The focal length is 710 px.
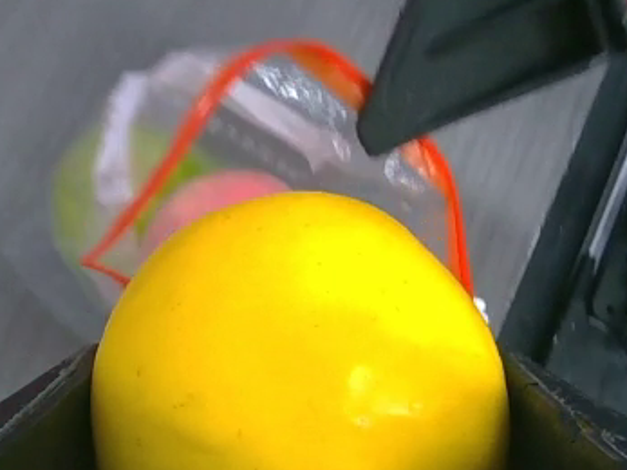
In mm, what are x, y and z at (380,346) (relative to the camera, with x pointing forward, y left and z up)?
(110, -10, -17)

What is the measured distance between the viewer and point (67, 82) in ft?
1.40

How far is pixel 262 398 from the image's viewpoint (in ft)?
0.34

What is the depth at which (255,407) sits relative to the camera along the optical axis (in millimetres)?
104

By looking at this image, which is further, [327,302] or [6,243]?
[6,243]

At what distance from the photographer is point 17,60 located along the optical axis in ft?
1.38

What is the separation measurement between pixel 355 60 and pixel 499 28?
269mm

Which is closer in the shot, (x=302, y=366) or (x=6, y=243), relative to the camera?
(x=302, y=366)

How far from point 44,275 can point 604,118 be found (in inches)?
16.06

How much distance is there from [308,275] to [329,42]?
0.39 m

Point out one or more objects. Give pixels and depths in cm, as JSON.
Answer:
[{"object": "round yellow fruit", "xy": [300, 414], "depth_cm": 10.3}]

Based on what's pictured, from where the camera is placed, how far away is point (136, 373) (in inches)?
4.41

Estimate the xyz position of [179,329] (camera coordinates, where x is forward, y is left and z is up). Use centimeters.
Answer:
(11.2, 2.1, -1.5)

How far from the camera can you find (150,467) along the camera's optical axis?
0.351ft

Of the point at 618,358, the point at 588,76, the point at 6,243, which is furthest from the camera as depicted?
the point at 588,76

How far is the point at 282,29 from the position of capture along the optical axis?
18.48 inches

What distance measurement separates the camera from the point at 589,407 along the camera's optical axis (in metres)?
0.10

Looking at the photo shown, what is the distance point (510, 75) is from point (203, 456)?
166mm
